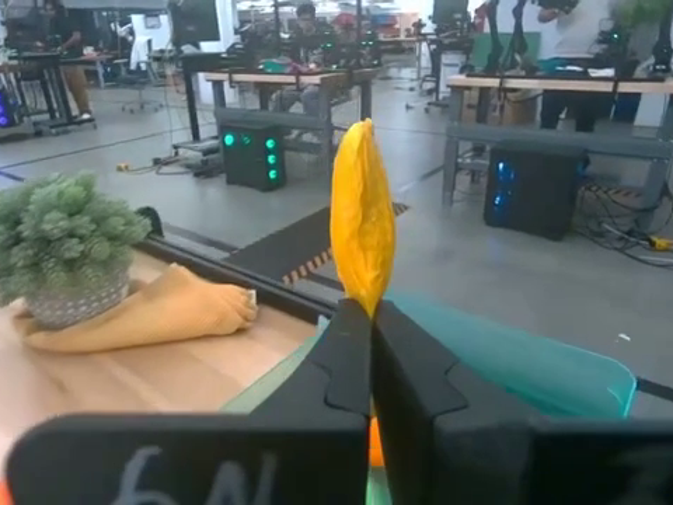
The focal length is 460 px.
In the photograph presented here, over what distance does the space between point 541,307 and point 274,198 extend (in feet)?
6.588

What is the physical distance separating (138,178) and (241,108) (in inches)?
45.53

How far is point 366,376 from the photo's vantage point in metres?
0.068

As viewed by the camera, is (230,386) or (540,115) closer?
(230,386)

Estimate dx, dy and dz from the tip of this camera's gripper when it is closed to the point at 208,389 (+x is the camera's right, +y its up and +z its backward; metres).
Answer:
(-0.113, -0.095, -0.260)

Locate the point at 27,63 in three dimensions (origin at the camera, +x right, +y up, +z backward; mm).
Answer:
(-3241, 1976, -4610)

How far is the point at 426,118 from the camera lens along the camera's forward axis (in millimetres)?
4710

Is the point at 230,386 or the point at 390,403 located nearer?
the point at 390,403

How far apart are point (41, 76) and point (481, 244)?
4.867 m

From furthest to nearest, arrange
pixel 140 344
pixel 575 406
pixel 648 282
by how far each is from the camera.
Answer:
pixel 648 282
pixel 140 344
pixel 575 406

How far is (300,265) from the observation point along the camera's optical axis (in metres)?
2.354

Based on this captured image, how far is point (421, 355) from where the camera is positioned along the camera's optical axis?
7.6 cm

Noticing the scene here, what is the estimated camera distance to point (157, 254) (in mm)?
582

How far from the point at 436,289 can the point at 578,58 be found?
1706 millimetres

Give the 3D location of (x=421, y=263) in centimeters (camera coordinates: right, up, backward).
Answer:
(46.6, -5.7, -251.8)

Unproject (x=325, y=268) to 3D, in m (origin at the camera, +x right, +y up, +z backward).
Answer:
(-0.056, -0.083, -2.375)

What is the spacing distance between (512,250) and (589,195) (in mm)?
1242

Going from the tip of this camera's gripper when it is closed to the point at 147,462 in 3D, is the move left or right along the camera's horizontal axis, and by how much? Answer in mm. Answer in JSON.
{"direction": "left", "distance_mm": 22}

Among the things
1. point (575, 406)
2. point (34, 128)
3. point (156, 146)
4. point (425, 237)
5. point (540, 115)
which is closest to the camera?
point (575, 406)

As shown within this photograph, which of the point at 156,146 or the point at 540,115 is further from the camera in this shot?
the point at 156,146

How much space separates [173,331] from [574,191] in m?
2.768

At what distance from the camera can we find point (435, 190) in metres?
3.623

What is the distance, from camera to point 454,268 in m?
2.455

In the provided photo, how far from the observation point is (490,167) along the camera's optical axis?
292.1 centimetres

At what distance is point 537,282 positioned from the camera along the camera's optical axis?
229.8 cm

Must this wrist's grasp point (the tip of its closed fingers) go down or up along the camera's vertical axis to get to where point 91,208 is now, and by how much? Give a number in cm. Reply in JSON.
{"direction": "up", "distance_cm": 5.7}

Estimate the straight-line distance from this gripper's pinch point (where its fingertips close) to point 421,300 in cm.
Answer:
26.1
